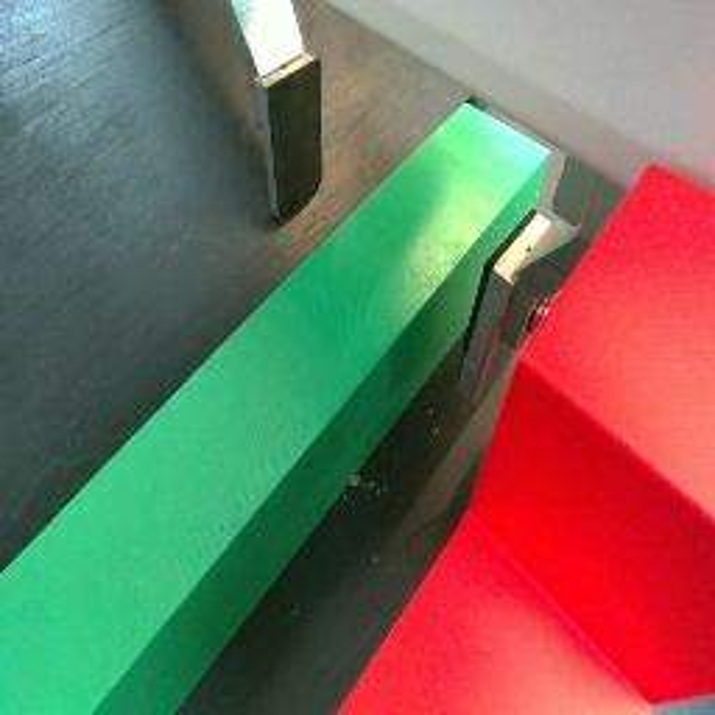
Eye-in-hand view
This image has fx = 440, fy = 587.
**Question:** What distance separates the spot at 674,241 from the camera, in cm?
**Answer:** ~4.9 cm.

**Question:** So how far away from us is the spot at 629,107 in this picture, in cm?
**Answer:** ~6.0 cm.

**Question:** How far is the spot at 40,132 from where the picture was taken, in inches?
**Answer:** ~5.3 in.

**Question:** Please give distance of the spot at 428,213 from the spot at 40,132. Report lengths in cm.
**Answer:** ~12.4 cm.

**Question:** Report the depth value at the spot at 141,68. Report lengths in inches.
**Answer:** ~5.9 in.

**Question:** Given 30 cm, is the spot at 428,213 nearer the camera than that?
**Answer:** Yes.

